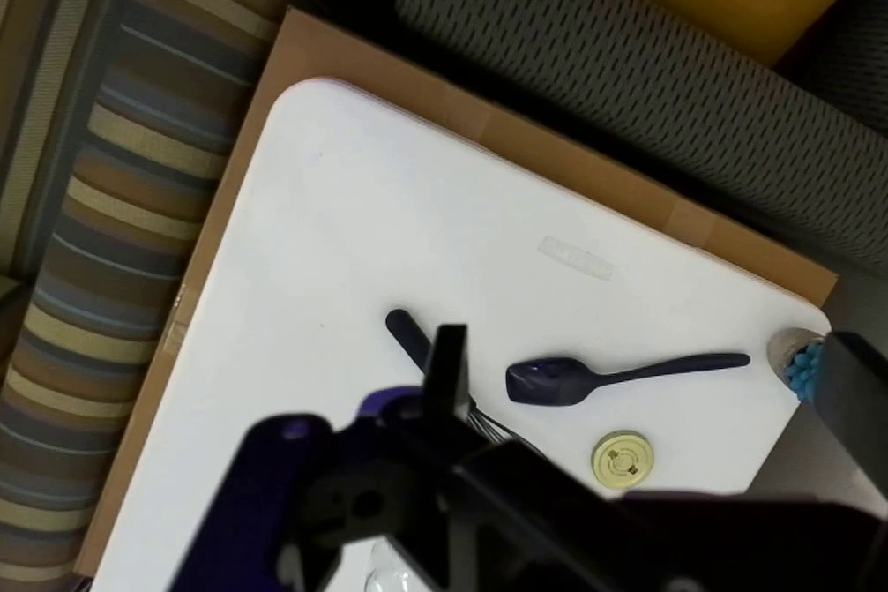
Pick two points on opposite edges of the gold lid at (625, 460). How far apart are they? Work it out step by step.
True size ≈ 6.6 cm
Edge pixels: (592, 460), (652, 460)
Size in pixels = 652 - 592 = 60 px
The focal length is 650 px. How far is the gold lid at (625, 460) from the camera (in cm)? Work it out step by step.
Depth = focal length * true size / size in pixels = 650 * 6.6 / 60 = 71.5 cm
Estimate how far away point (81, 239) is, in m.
0.611
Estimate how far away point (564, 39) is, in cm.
62.1
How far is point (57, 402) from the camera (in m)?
0.642
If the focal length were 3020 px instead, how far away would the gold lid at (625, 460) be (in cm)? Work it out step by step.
Depth = focal length * true size / size in pixels = 3020 * 6.6 / 60 = 332.2 cm
